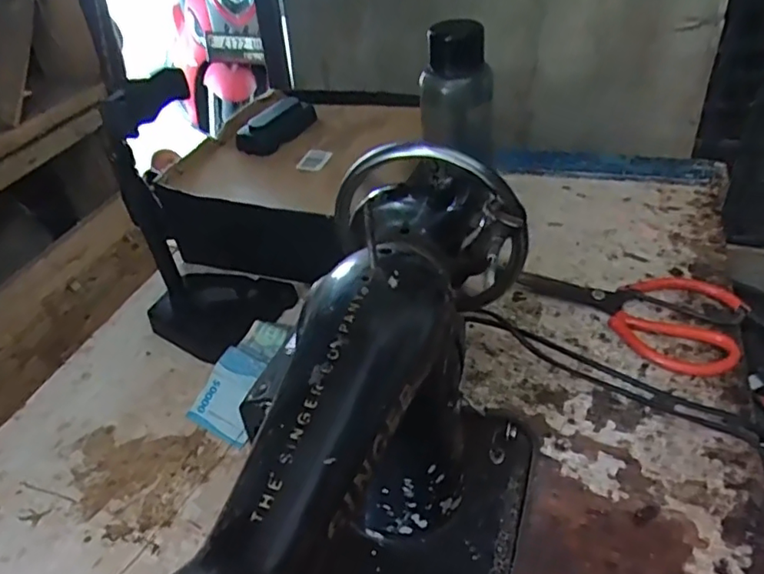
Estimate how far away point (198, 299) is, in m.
0.457
